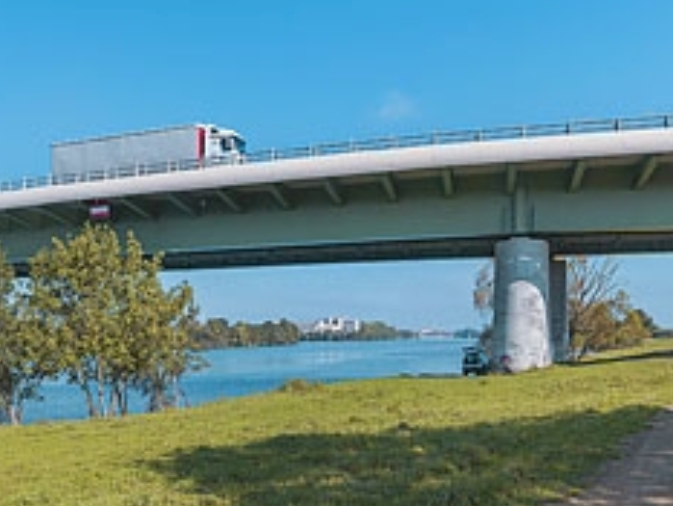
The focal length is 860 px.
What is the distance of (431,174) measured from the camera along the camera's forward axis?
3441 cm

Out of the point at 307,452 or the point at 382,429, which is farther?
the point at 382,429

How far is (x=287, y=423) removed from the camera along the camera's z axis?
15842 millimetres

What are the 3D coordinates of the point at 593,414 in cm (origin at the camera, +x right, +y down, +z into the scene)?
(425, 269, 1516)

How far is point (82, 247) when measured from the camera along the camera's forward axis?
26.2m

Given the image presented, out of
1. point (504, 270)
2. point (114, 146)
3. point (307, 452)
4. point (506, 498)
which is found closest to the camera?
point (506, 498)

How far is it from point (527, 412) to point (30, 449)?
8869 mm

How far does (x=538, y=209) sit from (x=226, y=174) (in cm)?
1294

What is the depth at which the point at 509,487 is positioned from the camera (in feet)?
28.7

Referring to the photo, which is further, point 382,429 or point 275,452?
point 382,429

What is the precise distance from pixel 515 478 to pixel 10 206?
36.9 meters

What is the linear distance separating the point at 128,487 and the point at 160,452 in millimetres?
3009

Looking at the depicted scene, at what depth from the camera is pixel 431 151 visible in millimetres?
32940

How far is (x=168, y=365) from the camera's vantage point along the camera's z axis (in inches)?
1082

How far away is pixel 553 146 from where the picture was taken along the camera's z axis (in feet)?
105

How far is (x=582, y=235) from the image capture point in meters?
38.0

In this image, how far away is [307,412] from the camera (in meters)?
18.2

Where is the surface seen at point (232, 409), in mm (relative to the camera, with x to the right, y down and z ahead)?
(-2550, 3608, 20153)

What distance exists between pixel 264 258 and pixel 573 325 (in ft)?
62.4

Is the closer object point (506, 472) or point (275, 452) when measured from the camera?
point (506, 472)

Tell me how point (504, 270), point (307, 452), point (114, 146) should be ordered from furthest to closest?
point (114, 146) → point (504, 270) → point (307, 452)

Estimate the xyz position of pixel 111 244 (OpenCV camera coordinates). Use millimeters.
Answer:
(-7280, -323, 26684)

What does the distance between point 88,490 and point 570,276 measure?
4300 centimetres
